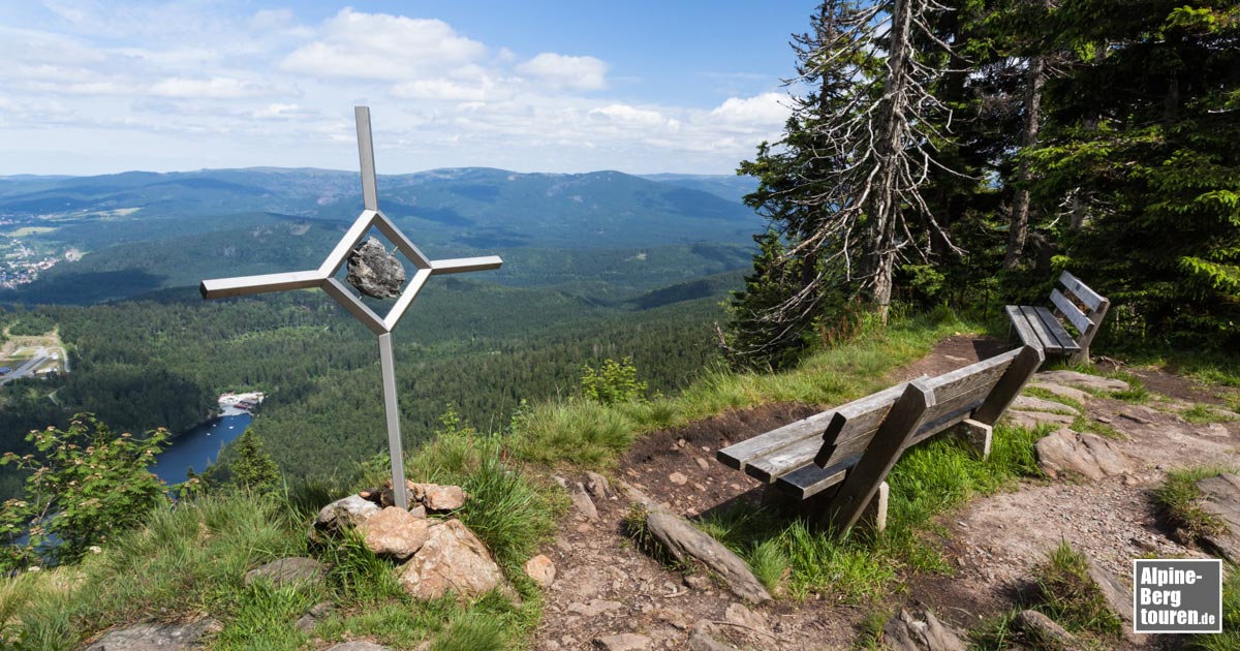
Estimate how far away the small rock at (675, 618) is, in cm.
265.8
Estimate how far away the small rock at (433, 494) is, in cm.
315.2
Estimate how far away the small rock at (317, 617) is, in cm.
240.4
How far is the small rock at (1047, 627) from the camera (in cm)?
233.7
